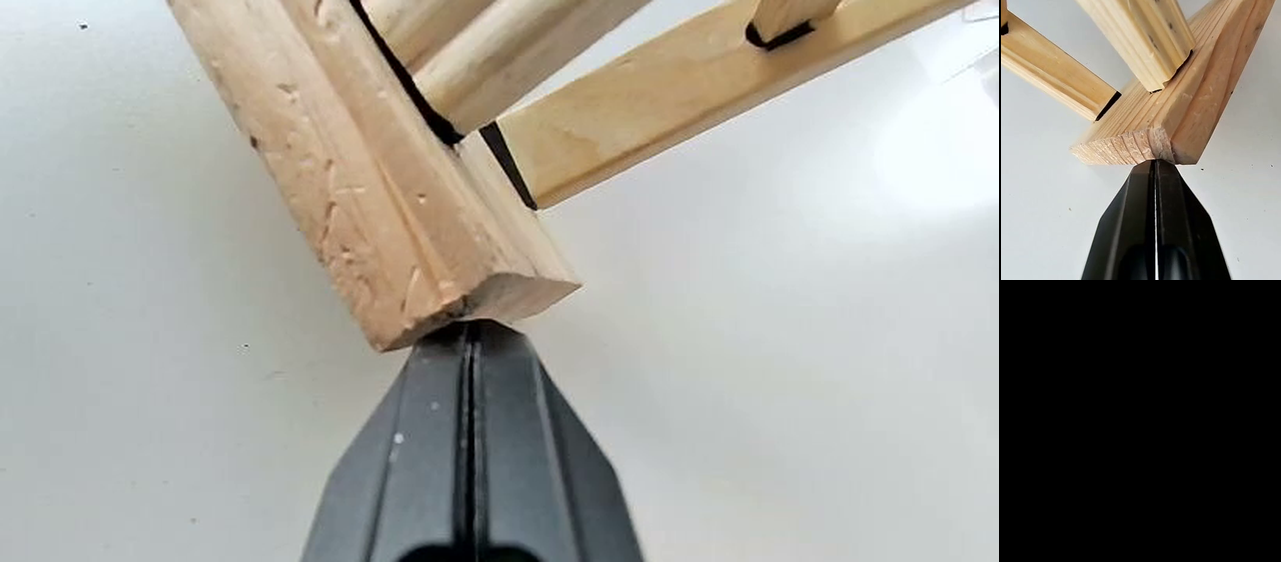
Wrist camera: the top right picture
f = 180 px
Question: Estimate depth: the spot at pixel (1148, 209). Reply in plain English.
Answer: The camera is 6.2cm from the spot at pixel (1148, 209).

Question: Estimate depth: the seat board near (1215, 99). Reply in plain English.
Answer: The camera is 9.3cm from the seat board near (1215, 99).

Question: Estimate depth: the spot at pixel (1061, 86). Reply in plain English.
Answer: The camera is 14.7cm from the spot at pixel (1061, 86).

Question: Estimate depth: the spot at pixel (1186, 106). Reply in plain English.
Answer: The camera is 8.4cm from the spot at pixel (1186, 106).

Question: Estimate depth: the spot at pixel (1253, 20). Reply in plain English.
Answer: The camera is 11.6cm from the spot at pixel (1253, 20).

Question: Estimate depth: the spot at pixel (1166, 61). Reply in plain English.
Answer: The camera is 9.1cm from the spot at pixel (1166, 61).

